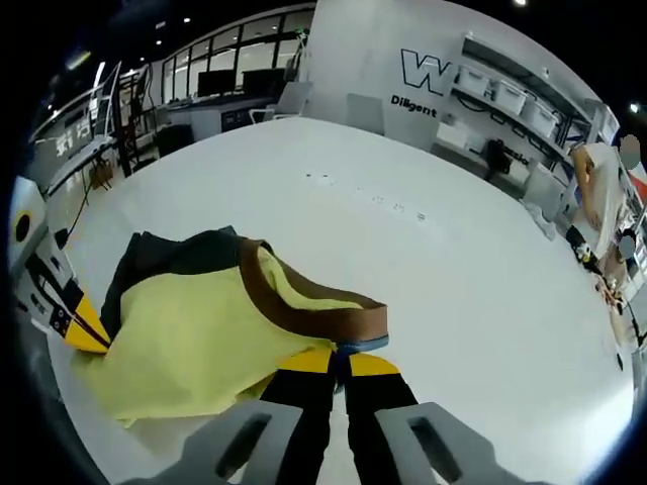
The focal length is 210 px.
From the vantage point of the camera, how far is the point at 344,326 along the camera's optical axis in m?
0.12

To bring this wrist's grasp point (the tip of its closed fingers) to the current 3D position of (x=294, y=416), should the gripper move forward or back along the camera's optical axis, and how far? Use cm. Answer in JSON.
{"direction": "back", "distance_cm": 7.8}

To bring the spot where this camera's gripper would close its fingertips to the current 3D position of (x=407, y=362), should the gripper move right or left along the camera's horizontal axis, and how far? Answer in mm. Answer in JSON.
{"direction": "right", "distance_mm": 57}

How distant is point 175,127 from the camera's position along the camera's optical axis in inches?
61.60

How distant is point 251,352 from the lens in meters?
0.12

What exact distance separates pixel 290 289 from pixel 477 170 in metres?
2.33

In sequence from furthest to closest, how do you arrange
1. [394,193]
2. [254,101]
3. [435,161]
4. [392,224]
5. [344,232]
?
[254,101] > [435,161] > [394,193] > [392,224] > [344,232]

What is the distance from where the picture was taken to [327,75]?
1.83m

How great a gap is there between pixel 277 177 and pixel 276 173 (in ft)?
0.06

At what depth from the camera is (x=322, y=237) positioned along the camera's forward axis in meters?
0.28

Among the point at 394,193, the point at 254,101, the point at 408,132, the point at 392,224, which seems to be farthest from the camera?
the point at 408,132

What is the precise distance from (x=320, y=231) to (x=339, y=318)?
0.593 ft

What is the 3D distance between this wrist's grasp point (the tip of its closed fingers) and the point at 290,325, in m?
0.04

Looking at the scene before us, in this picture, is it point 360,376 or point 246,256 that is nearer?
point 360,376

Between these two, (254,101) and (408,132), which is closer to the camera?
(254,101)

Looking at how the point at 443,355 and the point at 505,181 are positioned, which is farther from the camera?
the point at 505,181

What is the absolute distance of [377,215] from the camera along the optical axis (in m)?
0.34

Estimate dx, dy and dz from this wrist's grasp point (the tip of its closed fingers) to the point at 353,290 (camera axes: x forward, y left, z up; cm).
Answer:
(9.7, -0.8, 1.5)

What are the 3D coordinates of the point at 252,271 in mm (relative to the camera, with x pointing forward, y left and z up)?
(160, 66, -15)

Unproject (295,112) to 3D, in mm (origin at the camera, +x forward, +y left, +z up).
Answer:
(1635, 369, 1290)

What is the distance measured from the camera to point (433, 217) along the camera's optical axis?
0.37 m

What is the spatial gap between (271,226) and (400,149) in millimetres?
651

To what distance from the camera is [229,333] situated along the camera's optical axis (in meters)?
0.13

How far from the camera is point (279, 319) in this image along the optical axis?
13.7cm

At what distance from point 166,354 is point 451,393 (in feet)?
0.81

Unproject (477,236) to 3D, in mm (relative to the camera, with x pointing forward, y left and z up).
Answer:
(356, -282, 31)

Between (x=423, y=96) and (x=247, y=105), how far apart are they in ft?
6.22
